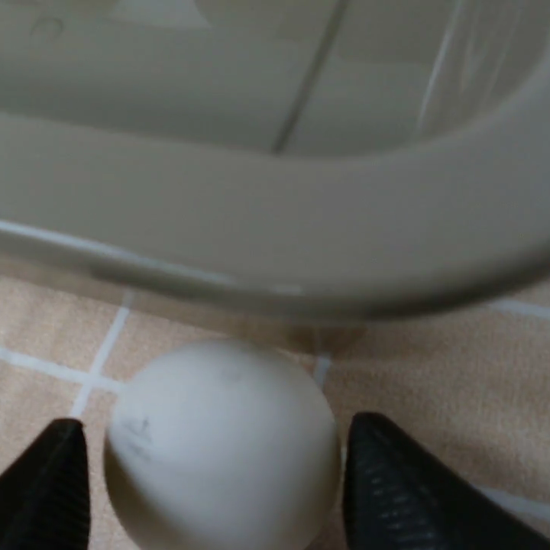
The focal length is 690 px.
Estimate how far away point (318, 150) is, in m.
0.17
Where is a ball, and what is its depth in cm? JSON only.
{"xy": [224, 459], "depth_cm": 9.7}
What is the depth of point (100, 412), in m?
0.14
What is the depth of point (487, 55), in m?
0.17
